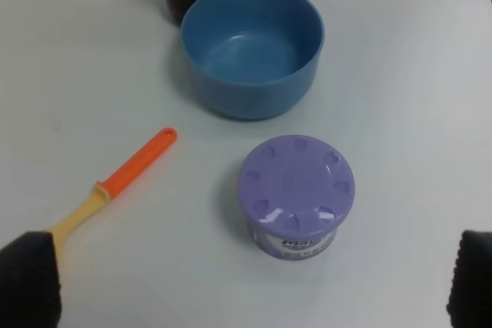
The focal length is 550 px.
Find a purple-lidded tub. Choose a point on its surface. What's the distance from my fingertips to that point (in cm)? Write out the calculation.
Where the fingertips would meet: pixel (258, 271), depth: about 12.0 cm
Purple-lidded tub: pixel (295, 196), depth: about 35.2 cm
Forward = object depth - fingertip depth = 35.2 - 12.0 = 23.2 cm
Right of the fingertips: about 2.8 cm
Down from the fingertips: about 1.0 cm
Total distance = sqrt(forward^2 + right^2 + down^2) = sqrt(23.2^2 + 2.8^2 + 1.0^2) = 23.4 cm
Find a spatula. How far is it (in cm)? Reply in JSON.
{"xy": [109, 182], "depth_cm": 41.0}
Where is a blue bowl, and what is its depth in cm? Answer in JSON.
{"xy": [251, 48], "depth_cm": 49.3}
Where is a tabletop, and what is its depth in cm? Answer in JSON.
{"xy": [427, 51], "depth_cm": 50.5}
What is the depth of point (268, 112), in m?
0.44
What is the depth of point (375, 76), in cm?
48.7
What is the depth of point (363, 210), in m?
0.41
